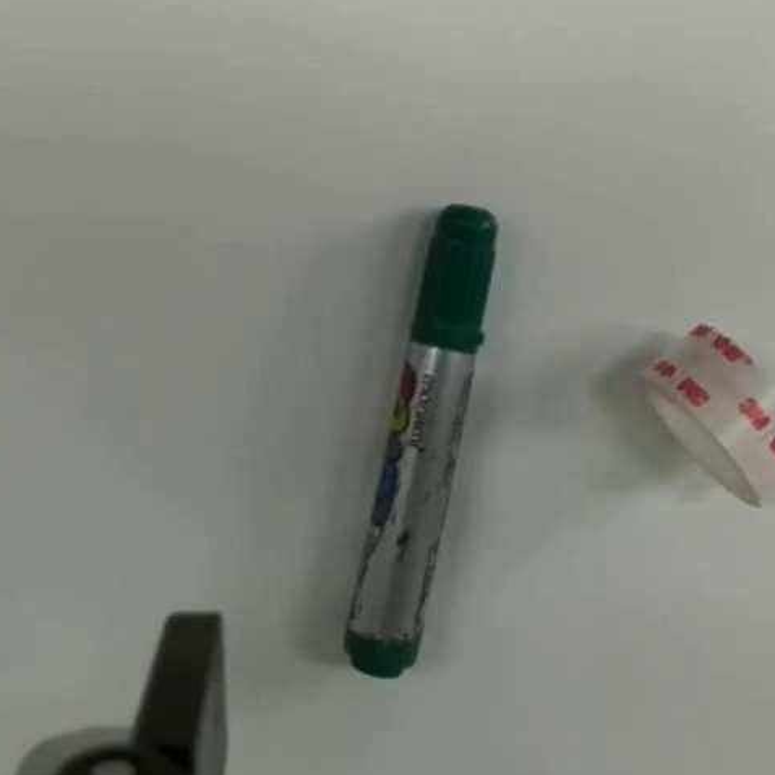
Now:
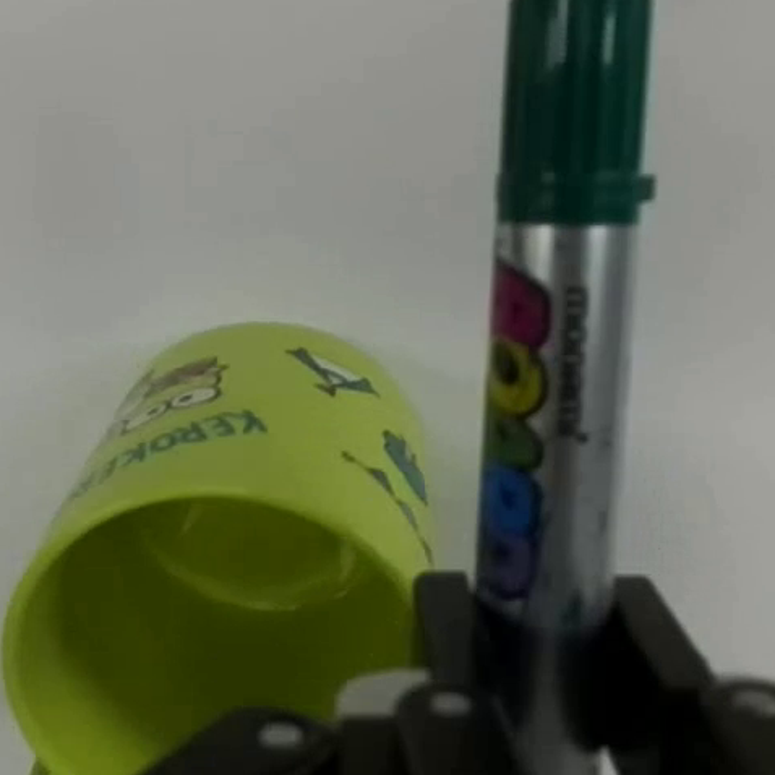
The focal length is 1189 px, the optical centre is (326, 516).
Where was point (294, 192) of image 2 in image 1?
[84, 686]
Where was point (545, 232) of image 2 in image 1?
moved
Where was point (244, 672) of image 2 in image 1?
out of view
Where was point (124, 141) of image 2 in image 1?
out of view
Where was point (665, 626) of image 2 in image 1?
on the gripper
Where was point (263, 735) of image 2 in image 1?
on the gripper
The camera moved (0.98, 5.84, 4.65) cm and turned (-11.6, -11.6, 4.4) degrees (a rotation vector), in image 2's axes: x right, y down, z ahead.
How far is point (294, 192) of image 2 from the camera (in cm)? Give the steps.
Same point in image 1: (84, 686)
Lens distortion: small
With the camera's turn undone = (84, 686) rotated by (11.6, 11.6, -4.4) degrees = (334, 451)
Disparity in y = 451 − 192 = 259 px
Pixels from centre = 451 − 516 = -65 px
Depth = (focal length × move down − pixels from centre × move ahead) ÷ disparity = (1189 × 5.84 − (-65) × 4.65) ÷ 259 = (6943.76 − (-302.25)) ÷ 259 = 7246.01 ÷ 259 = 28.0 cm
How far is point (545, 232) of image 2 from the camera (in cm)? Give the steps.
Same point in image 1: it moved, so can't triangulate
Estimated depth ≈ 14.0 cm
